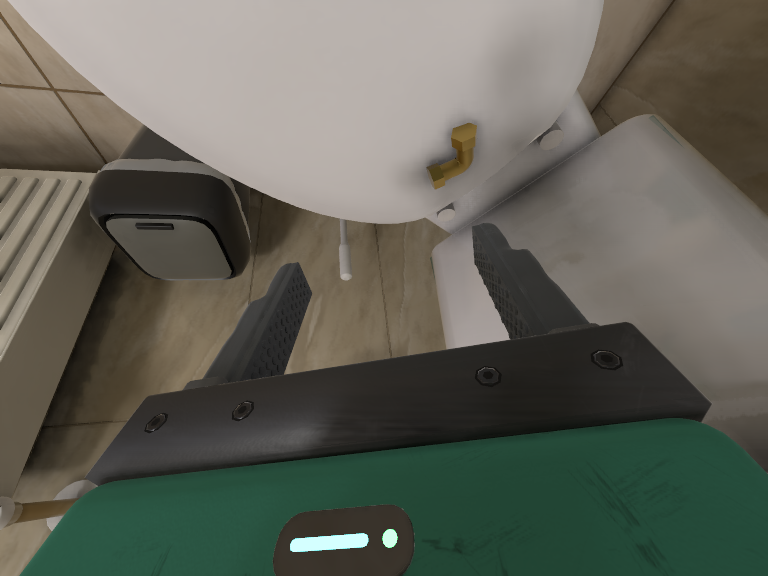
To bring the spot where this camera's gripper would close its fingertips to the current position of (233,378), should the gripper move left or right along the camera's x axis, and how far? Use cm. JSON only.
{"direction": "left", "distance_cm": 4.7}

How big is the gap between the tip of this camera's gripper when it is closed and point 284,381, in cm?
9.3

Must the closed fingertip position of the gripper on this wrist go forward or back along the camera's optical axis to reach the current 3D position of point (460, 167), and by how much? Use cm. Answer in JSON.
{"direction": "forward", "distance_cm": 17.3}

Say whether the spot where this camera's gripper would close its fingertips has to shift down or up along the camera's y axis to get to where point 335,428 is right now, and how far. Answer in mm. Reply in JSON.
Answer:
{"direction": "down", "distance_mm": 39}

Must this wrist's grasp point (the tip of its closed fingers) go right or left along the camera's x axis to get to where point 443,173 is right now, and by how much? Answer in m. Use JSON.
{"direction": "right", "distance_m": 0.062}

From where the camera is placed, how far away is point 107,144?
0.722 meters

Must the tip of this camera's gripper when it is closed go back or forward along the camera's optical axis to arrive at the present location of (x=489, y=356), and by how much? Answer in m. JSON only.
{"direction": "back", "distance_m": 0.091}

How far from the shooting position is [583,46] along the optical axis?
0.835 ft

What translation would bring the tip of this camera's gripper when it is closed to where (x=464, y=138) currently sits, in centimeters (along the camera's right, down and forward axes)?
(7.5, -12.9, 13.9)

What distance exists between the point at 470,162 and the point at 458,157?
1.4 cm

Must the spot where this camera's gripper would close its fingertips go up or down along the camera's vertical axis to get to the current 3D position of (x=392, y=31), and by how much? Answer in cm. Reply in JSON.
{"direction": "up", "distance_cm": 17.6}

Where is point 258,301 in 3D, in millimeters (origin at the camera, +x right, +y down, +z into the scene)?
(-52, 6, 127)

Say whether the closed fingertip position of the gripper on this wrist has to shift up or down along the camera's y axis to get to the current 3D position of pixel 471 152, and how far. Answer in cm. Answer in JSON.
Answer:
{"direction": "up", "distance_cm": 12.4}

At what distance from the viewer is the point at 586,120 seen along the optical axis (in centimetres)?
36.7

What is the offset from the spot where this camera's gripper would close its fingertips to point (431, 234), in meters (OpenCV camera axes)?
(0.133, -0.138, 0.715)

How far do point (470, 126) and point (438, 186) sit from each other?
0.211 ft

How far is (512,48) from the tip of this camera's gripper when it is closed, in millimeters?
226

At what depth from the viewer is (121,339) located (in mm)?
601

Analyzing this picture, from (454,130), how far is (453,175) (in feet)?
0.151

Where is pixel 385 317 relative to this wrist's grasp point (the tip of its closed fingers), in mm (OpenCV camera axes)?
(2, 81, 561)
